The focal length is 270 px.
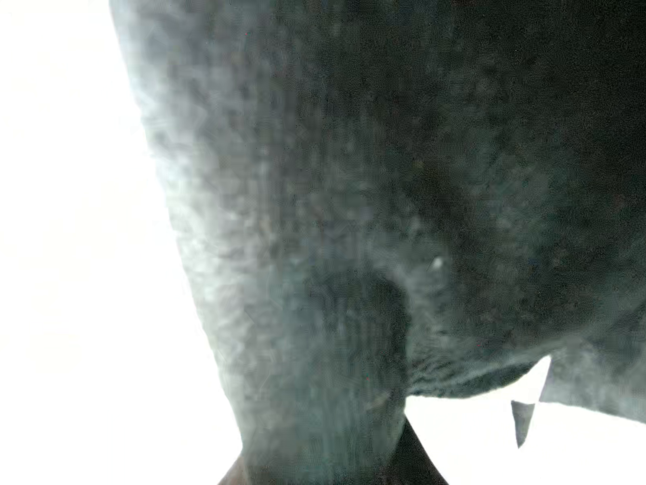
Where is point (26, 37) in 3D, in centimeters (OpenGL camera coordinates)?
(-10.6, 6.8, -10.2)

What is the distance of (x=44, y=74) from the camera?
0.108 meters

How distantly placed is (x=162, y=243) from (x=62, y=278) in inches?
2.76

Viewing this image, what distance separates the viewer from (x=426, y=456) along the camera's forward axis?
0.196 ft

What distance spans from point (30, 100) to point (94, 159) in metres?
0.027

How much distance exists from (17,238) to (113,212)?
2.42 inches

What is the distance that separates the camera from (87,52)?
102mm

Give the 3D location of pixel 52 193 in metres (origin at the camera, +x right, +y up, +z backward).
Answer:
(-0.125, 0.021, -0.133)

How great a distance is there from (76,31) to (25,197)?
8.2 centimetres

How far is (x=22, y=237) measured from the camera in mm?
149

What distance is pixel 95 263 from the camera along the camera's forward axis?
15.1cm

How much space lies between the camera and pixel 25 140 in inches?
4.79

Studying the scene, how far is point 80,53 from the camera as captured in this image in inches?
4.03

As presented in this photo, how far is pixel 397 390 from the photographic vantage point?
2.73 inches

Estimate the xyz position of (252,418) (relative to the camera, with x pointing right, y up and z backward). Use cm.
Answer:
(-1.7, -3.9, -6.7)

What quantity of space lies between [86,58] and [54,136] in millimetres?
37

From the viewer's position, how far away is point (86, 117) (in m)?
0.114
